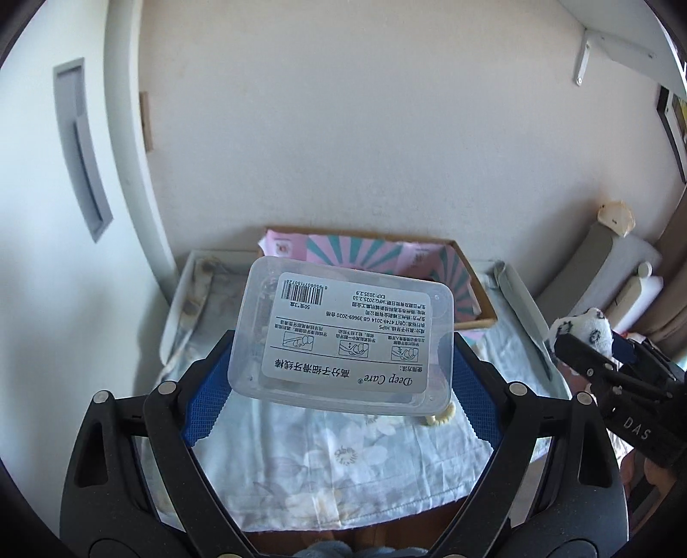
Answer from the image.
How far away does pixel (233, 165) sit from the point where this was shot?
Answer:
261mm.
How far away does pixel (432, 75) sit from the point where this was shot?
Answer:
226mm.
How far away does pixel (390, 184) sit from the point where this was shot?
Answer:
330mm.
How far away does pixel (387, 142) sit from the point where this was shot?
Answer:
285mm.
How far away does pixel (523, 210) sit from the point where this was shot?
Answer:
415mm.
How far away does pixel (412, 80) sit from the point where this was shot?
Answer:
229mm.
